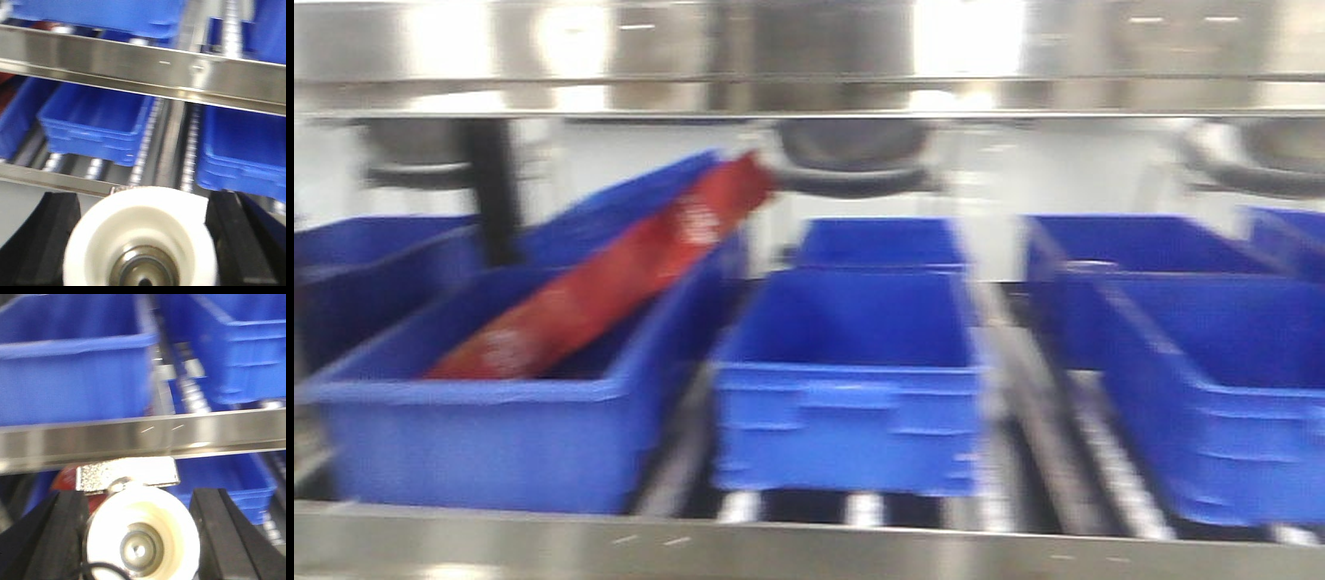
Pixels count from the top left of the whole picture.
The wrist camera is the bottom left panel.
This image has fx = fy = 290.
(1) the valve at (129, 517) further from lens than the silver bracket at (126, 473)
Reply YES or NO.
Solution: NO
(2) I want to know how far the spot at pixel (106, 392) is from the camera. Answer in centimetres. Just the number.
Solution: 51.8
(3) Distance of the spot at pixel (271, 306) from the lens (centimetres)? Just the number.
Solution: 91.3
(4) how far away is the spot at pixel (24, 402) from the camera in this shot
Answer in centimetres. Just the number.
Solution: 51.9
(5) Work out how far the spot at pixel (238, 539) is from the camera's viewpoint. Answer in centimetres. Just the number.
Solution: 8.5
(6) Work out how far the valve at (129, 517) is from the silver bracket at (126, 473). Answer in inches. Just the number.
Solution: 1.2
